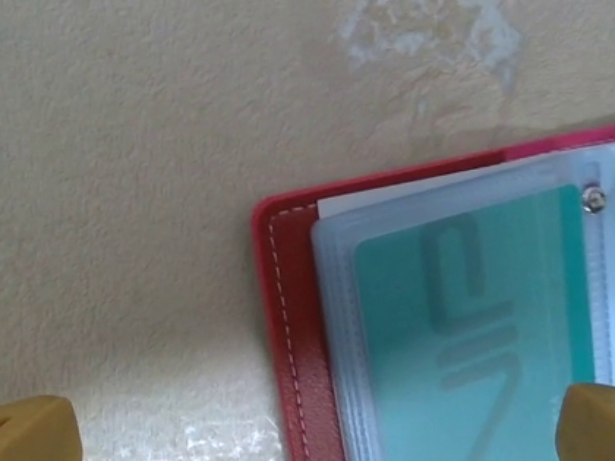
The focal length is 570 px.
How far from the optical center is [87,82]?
0.330 feet

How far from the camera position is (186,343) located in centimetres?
11.4

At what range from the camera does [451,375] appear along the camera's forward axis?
0.118 meters

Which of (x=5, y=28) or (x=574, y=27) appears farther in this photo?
(x=574, y=27)

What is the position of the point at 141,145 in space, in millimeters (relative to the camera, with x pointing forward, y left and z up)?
(105, 31, 16)

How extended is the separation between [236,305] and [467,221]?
4.9 centimetres

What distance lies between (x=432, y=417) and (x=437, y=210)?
4.3 cm

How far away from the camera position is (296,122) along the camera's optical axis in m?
0.113

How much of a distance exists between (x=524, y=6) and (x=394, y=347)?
7.9 centimetres

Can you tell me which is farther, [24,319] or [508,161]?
[508,161]

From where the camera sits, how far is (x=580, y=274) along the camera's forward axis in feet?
0.411

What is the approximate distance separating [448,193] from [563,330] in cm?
4.3

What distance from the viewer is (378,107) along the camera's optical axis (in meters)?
0.117

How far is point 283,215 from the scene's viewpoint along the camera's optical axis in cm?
11.3

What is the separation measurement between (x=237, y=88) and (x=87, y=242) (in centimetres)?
4.0

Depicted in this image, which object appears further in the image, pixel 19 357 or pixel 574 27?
pixel 574 27

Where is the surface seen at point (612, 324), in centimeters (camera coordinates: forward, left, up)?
(13.1, -7.0, -2.1)

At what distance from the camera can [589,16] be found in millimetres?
128

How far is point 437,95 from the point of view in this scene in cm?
12.0

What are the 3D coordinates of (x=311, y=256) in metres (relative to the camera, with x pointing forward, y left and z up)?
(0.114, -0.001, -0.005)

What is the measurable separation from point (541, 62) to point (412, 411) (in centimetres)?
8.1
